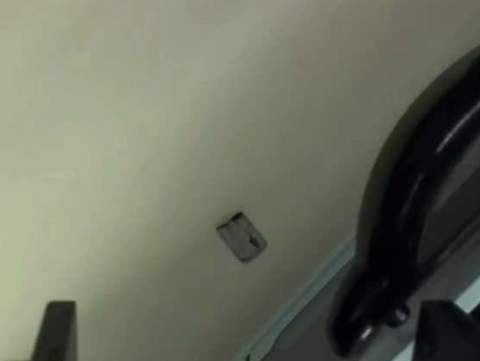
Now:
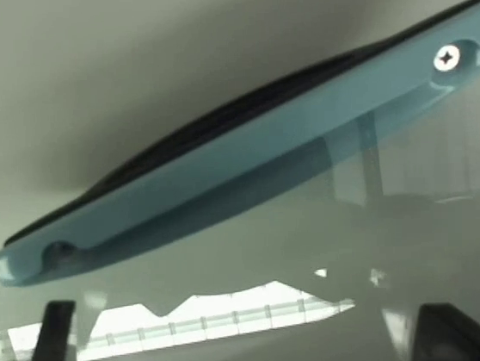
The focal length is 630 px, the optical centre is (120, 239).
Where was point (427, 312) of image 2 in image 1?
on the gripper
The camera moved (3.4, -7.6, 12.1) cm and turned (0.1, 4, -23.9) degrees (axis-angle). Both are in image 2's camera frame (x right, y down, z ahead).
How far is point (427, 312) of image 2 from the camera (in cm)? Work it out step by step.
In image 1: it moves with the camera, so can't triangulate
Estimated depth ≈ 15.3 cm
